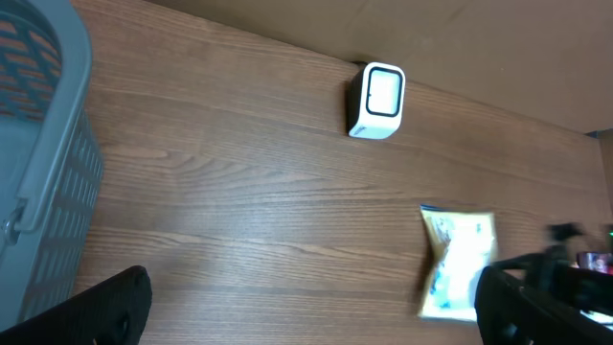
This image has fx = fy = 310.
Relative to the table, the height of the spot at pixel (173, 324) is 0 millimeters.
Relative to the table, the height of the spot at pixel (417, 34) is 120 millimeters.
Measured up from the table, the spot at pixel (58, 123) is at 279 millimeters.
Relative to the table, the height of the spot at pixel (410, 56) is 67 millimeters.
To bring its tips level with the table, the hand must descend 417 millimeters.
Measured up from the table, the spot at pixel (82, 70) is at 279 millimeters.
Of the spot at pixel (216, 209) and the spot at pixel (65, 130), the spot at pixel (65, 130) is higher.
